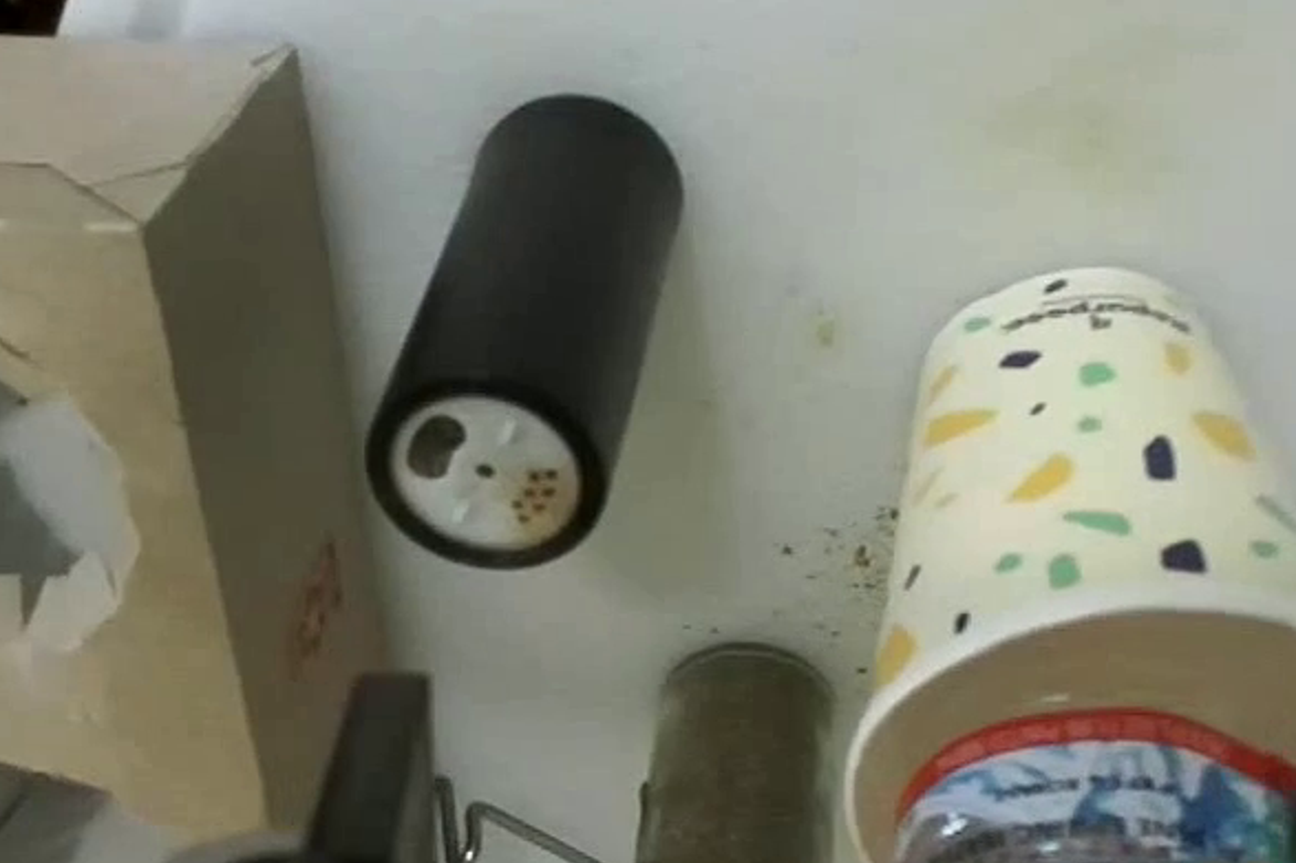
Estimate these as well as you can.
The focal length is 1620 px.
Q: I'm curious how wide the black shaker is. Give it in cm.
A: 3.6 cm or so.
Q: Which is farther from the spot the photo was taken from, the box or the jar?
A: I'd go with the jar.
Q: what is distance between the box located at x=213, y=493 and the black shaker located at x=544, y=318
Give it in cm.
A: They're about 7.3 cm apart.
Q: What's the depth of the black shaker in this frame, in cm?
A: I'd estimate 25.0 cm.
